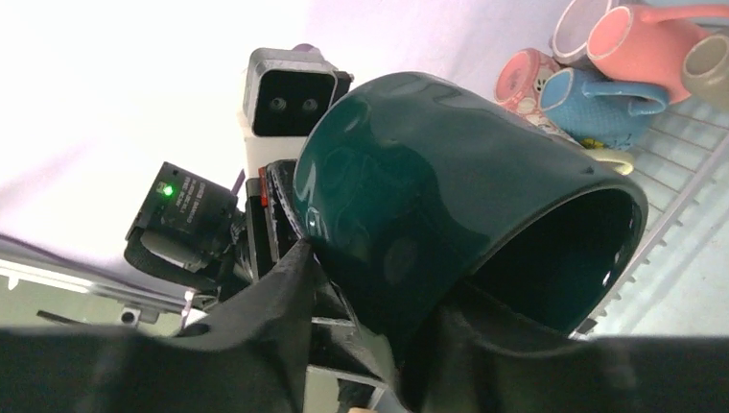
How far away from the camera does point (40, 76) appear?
65.4 cm

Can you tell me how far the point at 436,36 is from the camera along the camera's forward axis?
68.9cm

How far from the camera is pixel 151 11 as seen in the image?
0.630m

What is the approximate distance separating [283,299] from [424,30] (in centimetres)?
68.2

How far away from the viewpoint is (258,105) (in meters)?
0.207

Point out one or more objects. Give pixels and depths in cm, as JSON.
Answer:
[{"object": "pink cup", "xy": [648, 29], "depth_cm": 39.1}, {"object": "blue cup", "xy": [591, 88], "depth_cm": 44.0}, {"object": "grey cup", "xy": [727, 58], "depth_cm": 34.1}]

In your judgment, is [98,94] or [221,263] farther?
[98,94]

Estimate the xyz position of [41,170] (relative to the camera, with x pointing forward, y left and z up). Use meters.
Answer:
(0.719, 0.563, 0.063)

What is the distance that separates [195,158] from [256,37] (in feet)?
0.785

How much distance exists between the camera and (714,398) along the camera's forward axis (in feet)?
0.101

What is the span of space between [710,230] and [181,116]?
74.4cm

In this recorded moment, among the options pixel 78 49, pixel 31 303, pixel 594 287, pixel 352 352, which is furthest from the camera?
pixel 31 303

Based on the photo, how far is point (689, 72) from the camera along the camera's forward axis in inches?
14.64

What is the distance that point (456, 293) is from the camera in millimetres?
93

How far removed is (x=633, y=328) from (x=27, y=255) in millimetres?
993

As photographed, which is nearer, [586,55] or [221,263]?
[221,263]

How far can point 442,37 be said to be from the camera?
0.691m

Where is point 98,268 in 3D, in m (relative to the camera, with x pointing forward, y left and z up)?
(0.815, 0.523, -0.122)
